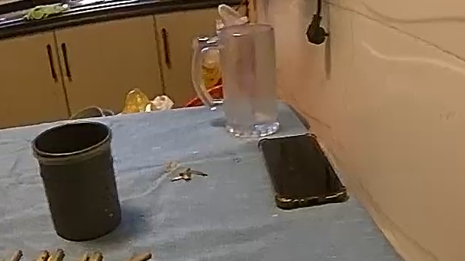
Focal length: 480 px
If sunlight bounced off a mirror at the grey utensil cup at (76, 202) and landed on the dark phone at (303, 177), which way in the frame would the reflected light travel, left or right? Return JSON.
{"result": "right"}
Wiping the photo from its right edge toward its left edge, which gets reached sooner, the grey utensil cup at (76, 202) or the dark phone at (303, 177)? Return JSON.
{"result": "the dark phone"}
